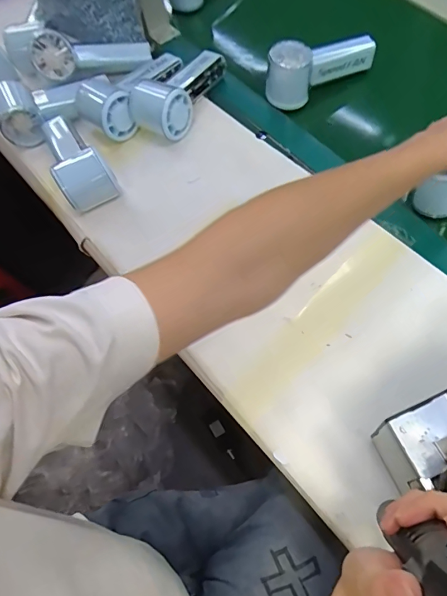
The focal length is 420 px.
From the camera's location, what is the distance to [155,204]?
556 mm

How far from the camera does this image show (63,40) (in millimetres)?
569

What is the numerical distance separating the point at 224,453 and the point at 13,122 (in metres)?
0.818

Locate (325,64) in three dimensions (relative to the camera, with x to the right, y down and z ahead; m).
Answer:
(0.133, -0.292, 0.567)

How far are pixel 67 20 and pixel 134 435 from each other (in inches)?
33.90

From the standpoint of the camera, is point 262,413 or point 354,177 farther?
point 262,413

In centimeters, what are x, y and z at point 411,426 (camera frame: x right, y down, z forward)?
(14.1, 9.7, 29.4)

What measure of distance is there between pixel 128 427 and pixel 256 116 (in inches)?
32.43

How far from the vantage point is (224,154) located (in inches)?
22.10

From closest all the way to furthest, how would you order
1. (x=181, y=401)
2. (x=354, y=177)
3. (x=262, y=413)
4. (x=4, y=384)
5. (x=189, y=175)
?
(x=4, y=384), (x=354, y=177), (x=262, y=413), (x=189, y=175), (x=181, y=401)

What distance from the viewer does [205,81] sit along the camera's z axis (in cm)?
59.5

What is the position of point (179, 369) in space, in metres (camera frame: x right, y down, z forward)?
(-0.118, 0.205, 1.179)

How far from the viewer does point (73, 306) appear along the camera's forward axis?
0.799ft

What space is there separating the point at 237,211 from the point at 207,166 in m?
0.277

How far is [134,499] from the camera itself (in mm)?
531

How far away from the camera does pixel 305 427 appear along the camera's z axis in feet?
1.257

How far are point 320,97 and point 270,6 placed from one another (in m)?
0.324

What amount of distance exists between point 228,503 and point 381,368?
26.1cm

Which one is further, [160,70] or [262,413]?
[160,70]

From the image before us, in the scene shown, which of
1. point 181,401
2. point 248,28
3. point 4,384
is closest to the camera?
point 4,384

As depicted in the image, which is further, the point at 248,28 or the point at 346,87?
the point at 248,28

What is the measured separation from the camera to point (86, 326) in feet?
0.773

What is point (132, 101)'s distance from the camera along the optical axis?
55.8 centimetres
